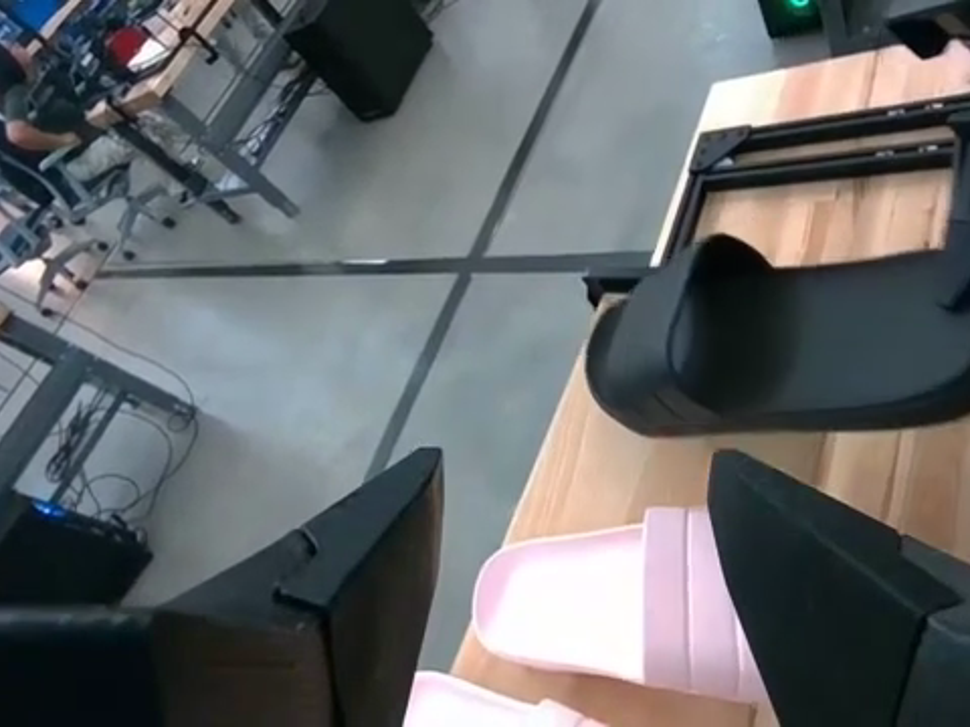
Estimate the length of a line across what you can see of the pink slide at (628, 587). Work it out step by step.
Physical span ~ 9.5 cm
Edge pixels: (614, 677), (639, 525)
Span in pixels = sqrt((639 - 614)**2 + (677 - 525)**2) = 154 px
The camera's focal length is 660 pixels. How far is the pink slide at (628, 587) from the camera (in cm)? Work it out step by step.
Distance = focal length * physical span / span in pixels = 660 * 9.5 / 154 = 40.7 cm
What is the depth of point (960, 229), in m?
0.251
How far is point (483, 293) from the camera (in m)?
2.292
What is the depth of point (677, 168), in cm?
209.6
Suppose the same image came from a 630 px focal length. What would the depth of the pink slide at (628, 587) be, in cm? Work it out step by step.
Distance = focal length * physical span / span in pixels = 630 * 9.5 / 154 = 38.9 cm
